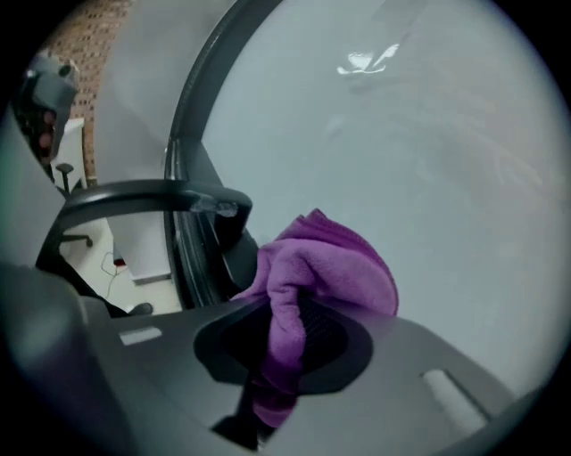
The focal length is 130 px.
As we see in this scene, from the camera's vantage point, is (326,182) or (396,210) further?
(326,182)

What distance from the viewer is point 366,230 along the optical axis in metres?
0.102

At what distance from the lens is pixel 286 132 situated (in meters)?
0.130

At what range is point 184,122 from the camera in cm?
26.8

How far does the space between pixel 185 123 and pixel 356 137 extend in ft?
1.473

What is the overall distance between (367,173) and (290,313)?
11.4 cm

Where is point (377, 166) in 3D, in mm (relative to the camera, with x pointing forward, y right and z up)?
(81, 66, 44)

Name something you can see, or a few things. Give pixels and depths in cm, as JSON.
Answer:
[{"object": "cloth", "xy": [326, 268], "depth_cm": 8.5}]

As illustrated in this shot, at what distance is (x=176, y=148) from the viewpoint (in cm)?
24.8

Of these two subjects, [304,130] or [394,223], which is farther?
[304,130]

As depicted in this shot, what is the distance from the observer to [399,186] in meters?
0.075

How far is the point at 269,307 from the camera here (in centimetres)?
8.7

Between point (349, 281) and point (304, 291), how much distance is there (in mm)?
32

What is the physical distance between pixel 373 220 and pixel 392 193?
2.3 centimetres

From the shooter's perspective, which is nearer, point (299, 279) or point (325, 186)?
point (299, 279)

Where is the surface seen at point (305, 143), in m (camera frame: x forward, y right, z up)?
(0.117, 0.019, 0.081)

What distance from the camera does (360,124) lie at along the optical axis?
0.272 feet

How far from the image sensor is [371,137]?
8.0 centimetres
